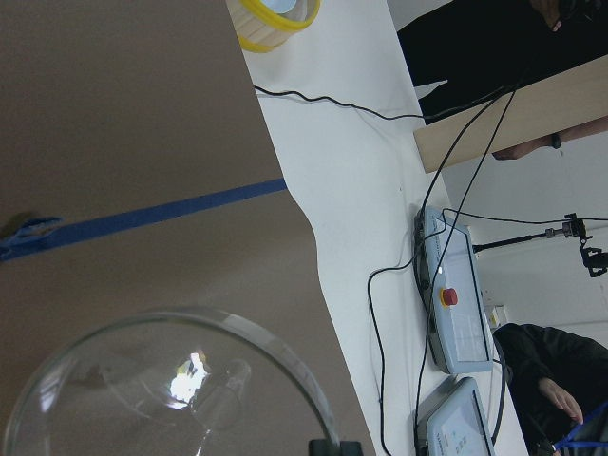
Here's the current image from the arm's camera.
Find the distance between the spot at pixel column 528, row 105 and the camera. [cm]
Around 78.3 cm.
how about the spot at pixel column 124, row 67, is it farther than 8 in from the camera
yes
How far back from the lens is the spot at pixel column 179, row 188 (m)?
Estimated at 0.286 m.
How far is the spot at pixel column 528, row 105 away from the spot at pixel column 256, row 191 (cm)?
approx 64.9 cm
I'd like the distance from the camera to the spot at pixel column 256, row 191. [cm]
Looks like 34.0 cm.
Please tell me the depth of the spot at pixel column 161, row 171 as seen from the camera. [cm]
Roughly 27.8 cm from the viewpoint.
